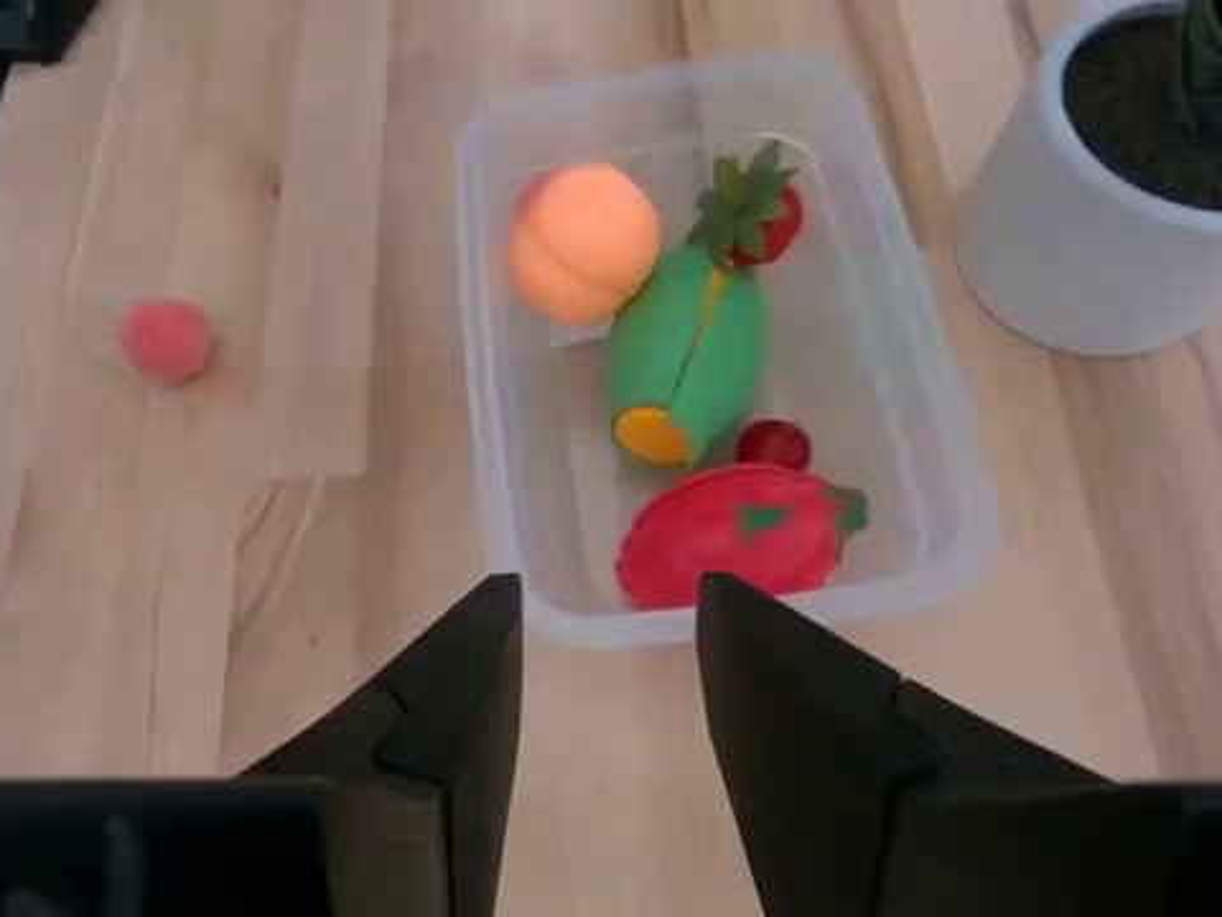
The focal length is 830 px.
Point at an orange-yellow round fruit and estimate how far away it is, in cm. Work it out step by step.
Pixel: (581, 243)
Edges: (584, 164), (584, 324)
Span in the image = 324 - 164 = 160 px
Real span ≈ 4.9 cm
Distance from the camera = focal length × real span / span in the image = 830 × 4.9 / 160 = 25.4 cm
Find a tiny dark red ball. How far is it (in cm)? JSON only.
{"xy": [772, 444], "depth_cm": 26.6}
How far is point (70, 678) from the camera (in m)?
0.288
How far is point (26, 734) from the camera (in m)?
0.282
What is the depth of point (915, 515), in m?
0.215
